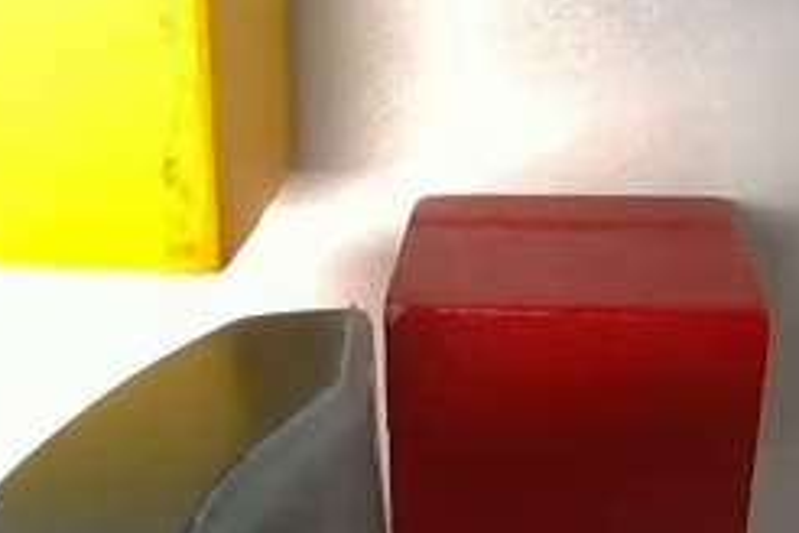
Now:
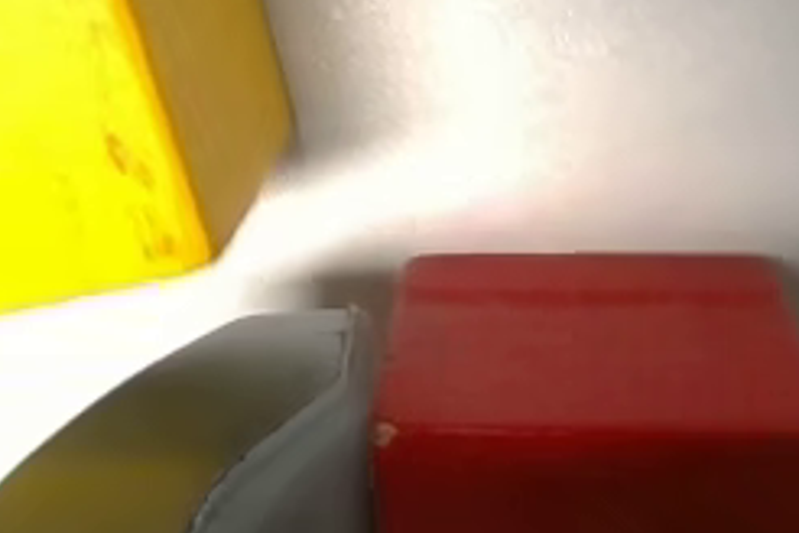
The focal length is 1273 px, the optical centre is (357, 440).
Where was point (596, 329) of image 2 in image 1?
[582, 238]
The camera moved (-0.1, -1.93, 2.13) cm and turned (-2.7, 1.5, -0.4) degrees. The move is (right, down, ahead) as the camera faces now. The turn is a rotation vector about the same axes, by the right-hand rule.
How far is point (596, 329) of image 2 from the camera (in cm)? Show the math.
Match in image 1: (582, 238)
Lens distortion: small
With the camera's turn undone = (582, 238) rotated by (2.7, -1.5, 0.4) degrees = (551, 178)
Disparity in y = 178 - 329 = -151 px
Pixels from centre = 178 - 440 = -262 px
Depth = (focal length * move down - pixels from centre * move ahead) / disparity = (1273 * (-1.93) - (-262) * 2.13) / (-151) = (-2456.89 - (-558.06)) / (-151) = -1898.83 / (-151) = 12.6 cm
